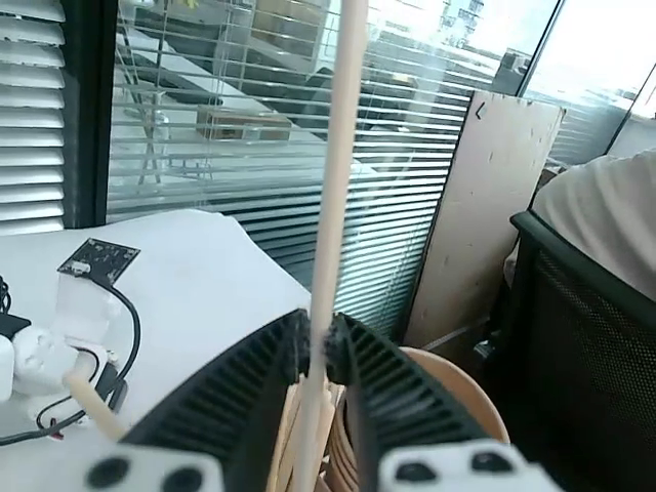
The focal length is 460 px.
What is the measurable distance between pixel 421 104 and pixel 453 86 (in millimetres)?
99

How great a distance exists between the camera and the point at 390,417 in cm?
9.0

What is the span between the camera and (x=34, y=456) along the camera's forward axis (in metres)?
0.32

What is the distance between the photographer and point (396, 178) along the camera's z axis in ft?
3.55

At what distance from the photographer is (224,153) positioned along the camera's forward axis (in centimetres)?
75.5

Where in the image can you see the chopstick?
[334,173]

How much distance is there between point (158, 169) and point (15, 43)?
9.31 inches

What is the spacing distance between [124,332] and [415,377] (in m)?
0.42

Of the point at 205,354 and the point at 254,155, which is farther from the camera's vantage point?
the point at 254,155

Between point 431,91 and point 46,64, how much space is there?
2.409ft

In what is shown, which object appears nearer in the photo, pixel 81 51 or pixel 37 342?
pixel 37 342

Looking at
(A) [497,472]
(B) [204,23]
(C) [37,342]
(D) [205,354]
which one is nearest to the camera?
(A) [497,472]

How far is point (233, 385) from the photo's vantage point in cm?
9.9

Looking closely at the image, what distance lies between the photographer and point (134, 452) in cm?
7.6

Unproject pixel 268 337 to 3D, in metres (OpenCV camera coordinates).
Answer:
(-0.018, 0.023, 0.118)

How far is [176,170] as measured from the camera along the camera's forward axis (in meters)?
0.72

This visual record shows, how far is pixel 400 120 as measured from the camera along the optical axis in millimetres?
993

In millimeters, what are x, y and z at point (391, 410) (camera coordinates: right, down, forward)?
(11, 33, 92)
